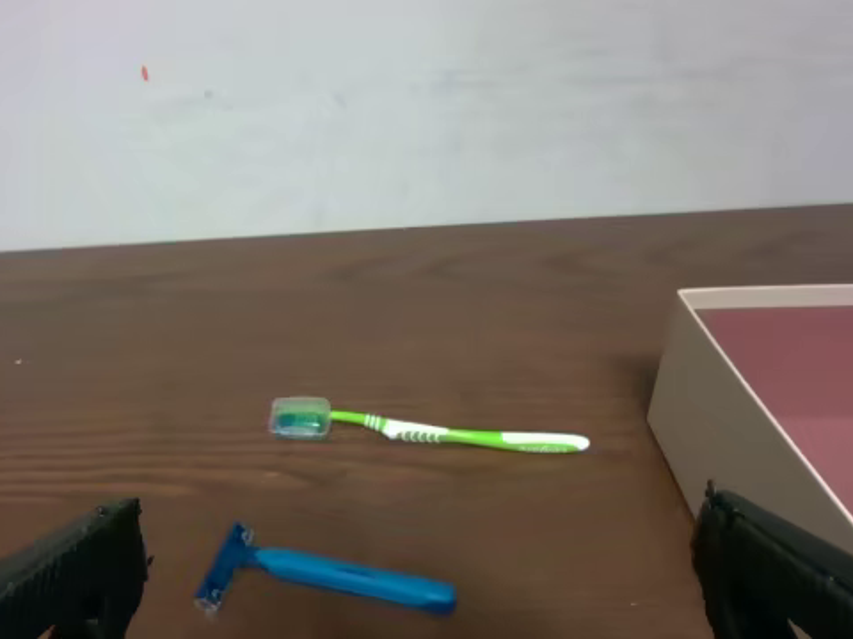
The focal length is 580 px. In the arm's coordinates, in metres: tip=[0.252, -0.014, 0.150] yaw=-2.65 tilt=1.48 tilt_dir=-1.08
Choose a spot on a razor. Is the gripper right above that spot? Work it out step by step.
Razor: pixel (333, 577)
Where the gripper would land: below the image
Error right in the image ≈ -0.034 m
Error up in the image ≈ 0.097 m
Image right, in the arm's axes = (cos(yaw), sin(yaw)) = (cos(-2.65), sin(-2.65)) = (-0.882, -0.472)
Image up, in the arm's axes = (-sin(yaw), cos(yaw)) = (0.472, -0.882)
Move = error right × image right + error up × image up = -0.034 × (-0.882, -0.472) + 0.097 × (0.472, -0.882) = (0.076, -0.070) m
Target = tip + move = (0.252, -0.014) + (0.076, -0.070) = (0.328, -0.084) m
Length of the move = √(0.076² + (-0.070)²) = 0.103 m
Lined up (within 0.02 m)? 0.103 ≥ 0.02, so no
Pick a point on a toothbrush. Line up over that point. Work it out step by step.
Toothbrush: pixel (432, 432)
Where the gripper would land: below the image
Error right in the image ≈ 0.013 m
Error up in the image ≈ 0.196 m
Image right, in the arm's axes = (cos(yaw), sin(yaw)) = (cos(-2.65), sin(-2.65)) = (-0.882, -0.472)
Image up, in the arm's axes = (-sin(yaw), cos(yaw)) = (0.472, -0.882)
Move = error right × image right + error up × image up = 0.013 × (-0.882, -0.472) + 0.196 × (0.472, -0.882) = (0.081, -0.179) m
Target = tip + move = (0.252, -0.014) + (0.081, -0.179) = (0.333, -0.193) m
Length of the move = √(0.081² + (-0.179)²) = 0.196 m
Lined up before moving (within 0.02 m)? 0.196 ≥ 0.02, so no
